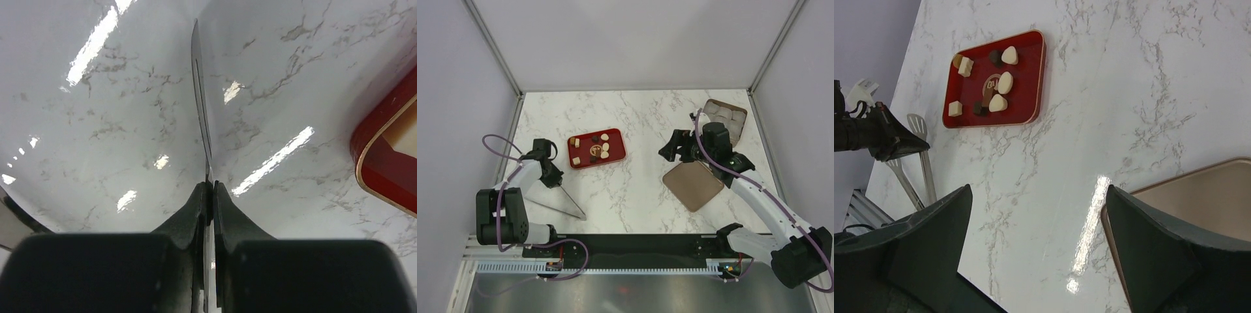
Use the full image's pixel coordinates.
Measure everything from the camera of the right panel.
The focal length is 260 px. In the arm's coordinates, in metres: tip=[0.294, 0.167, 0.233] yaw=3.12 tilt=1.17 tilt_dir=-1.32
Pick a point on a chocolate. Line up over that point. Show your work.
Chocolate: pixel (1005, 82)
Going straight down, the gripper lands at: (1128, 205)
Gap right in the picture: about -0.190 m
Gap up in the picture: about 0.217 m
Picture right, in the arm's axes = (cos(yaw), sin(yaw)) = (cos(3.12), sin(3.12)) = (-1.000, 0.022)
Picture up, in the arm's axes = (-sin(yaw), cos(yaw)) = (-0.022, -1.000)
Move = gap right * picture right + gap up * picture up = -0.190 * (-1.000, 0.022) + 0.217 * (-0.022, -1.000) = (0.185, -0.221) m
Goal = tip + move = (0.294, 0.167) + (0.185, -0.221) = (0.479, -0.054) m
Distance to move = sqrt(0.185^2 + (-0.221)^2) = 0.288 m
Lined up already (within 0.02 m)? 0.288 >= 0.02, so no
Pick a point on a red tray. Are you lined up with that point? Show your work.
Red tray: pixel (1026, 85)
Going straight down, the gripper lands at: (1128, 205)
Gap right in the picture: about -0.157 m
Gap up in the picture: about 0.209 m
Picture right, in the arm's axes = (cos(yaw), sin(yaw)) = (cos(3.12), sin(3.12)) = (-1.000, 0.022)
Picture up, in the arm's axes = (-sin(yaw), cos(yaw)) = (-0.022, -1.000)
Move = gap right * picture right + gap up * picture up = -0.157 * (-1.000, 0.022) + 0.209 * (-0.022, -1.000) = (0.152, -0.212) m
Goal = tip + move = (0.294, 0.167) + (0.152, -0.212) = (0.446, -0.045) m
Distance to move = sqrt(0.152^2 + (-0.212)^2) = 0.261 m
Lined up (within 0.02 m)? 0.261 >= 0.02, so no
